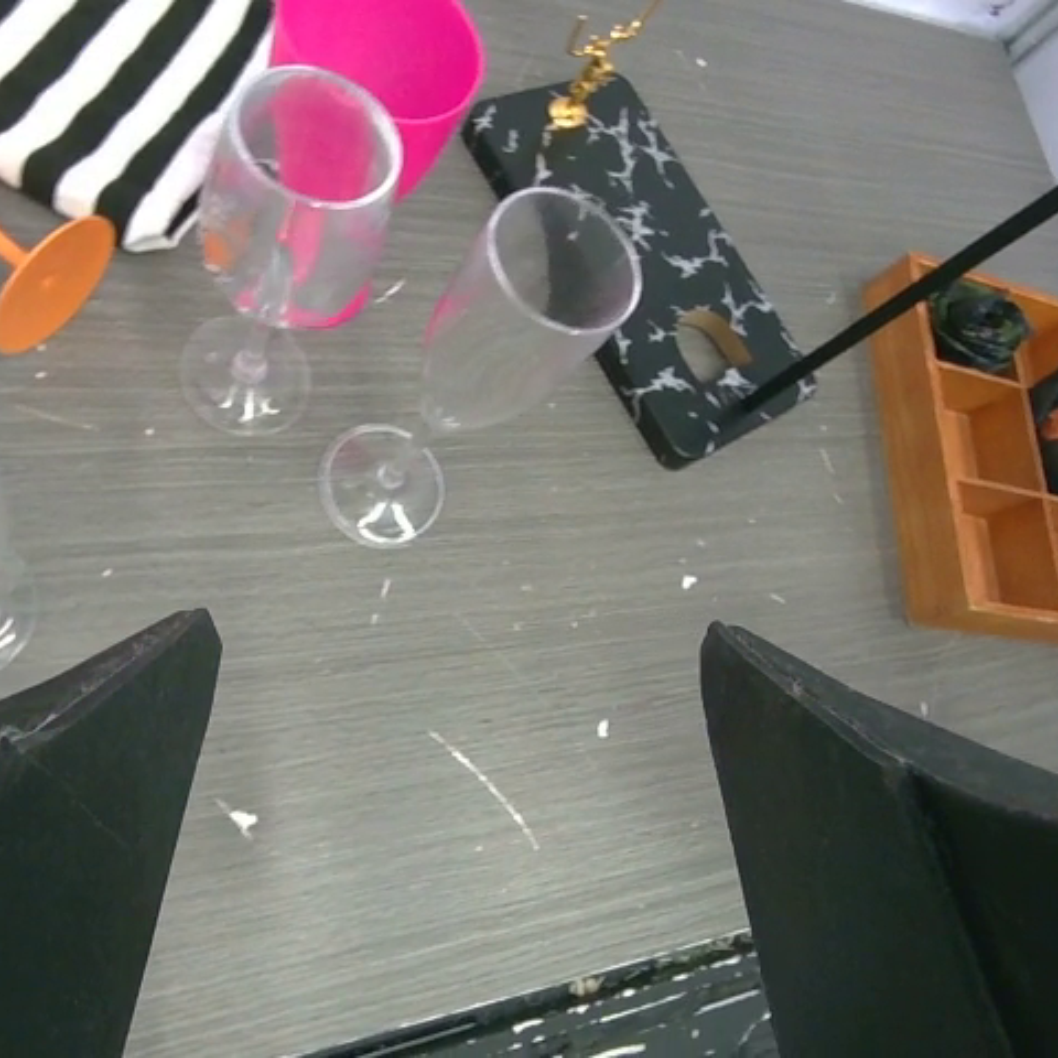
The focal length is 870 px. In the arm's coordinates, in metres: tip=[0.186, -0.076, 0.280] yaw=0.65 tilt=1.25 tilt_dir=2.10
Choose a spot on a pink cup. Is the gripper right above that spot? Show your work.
Pink cup: pixel (413, 54)
Going straight down, the gripper lands at: (255, 761)
Offset right in the picture ≈ 0.020 m
Offset up in the picture ≈ 0.280 m
Picture right, in the arm's axes = (cos(yaw), sin(yaw)) = (cos(0.65), sin(0.65)) = (0.796, 0.605)
Picture up, in the arm's axes = (-sin(yaw), cos(yaw)) = (-0.605, 0.796)
Move = offset right * picture right + offset up * picture up = 0.020 * (0.796, 0.605) + 0.280 * (-0.605, 0.796) = (-0.153, 0.235) m
New position = tip + move = (0.186, -0.076) + (-0.153, 0.235) = (0.033, 0.159) m
Distance to move = sqrt((-0.153)^2 + 0.235^2) = 0.280 m
Lined up (within 0.02 m)? 0.280 >= 0.02, so no
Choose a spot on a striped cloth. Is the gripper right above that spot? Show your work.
Striped cloth: pixel (84, 104)
Going straight down, the gripper lands at: (255, 761)
Offset right in the picture ≈ -0.122 m
Offset up in the picture ≈ 0.327 m
Picture right, in the arm's axes = (cos(yaw), sin(yaw)) = (cos(0.65), sin(0.65)) = (0.796, 0.605)
Picture up, in the arm's axes = (-sin(yaw), cos(yaw)) = (-0.605, 0.796)
Move = offset right * picture right + offset up * picture up = -0.122 * (0.796, 0.605) + 0.327 * (-0.605, 0.796) = (-0.295, 0.186) m
New position = tip + move = (0.186, -0.076) + (-0.295, 0.186) = (-0.109, 0.110) m
Distance to move = sqrt((-0.295)^2 + 0.186^2) = 0.349 m
Lined up (within 0.02 m)? 0.349 >= 0.02, so no
